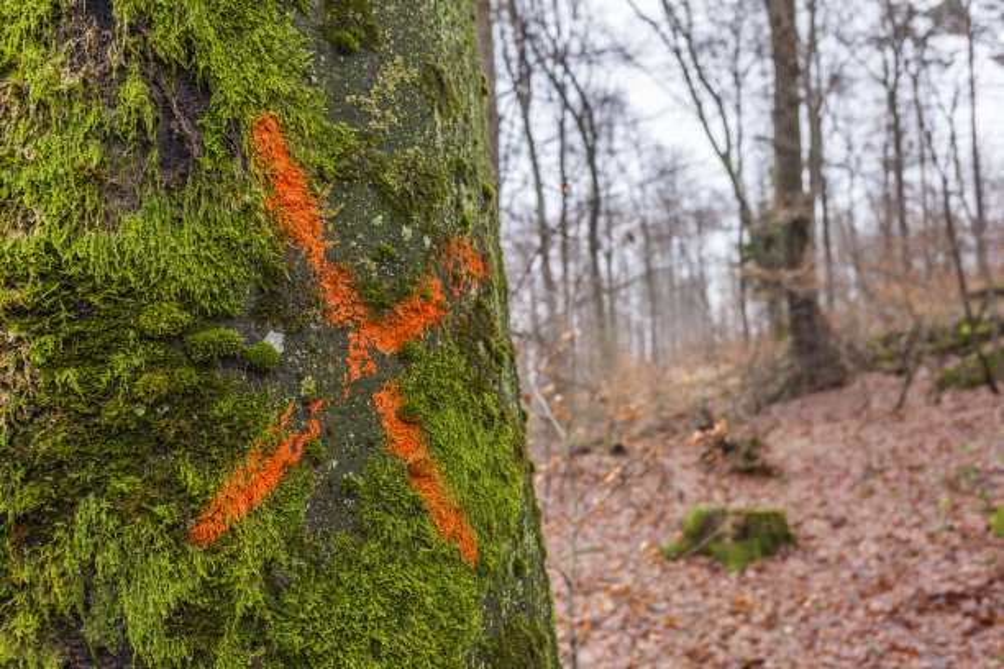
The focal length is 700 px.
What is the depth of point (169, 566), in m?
0.589
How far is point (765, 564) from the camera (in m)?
2.847
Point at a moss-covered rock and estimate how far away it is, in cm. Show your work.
Position in the image: (732, 535)
Edge pixels: (661, 548), (791, 532)
Span in the image = sqrt((791 - 661)**2 + (548 - 532)**2) = 131 px
True span ~ 55.0 cm
Depth = focal length * true span / span in the image = 700 * 55.0 / 131 = 293.9 cm
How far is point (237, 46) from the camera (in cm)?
64.7
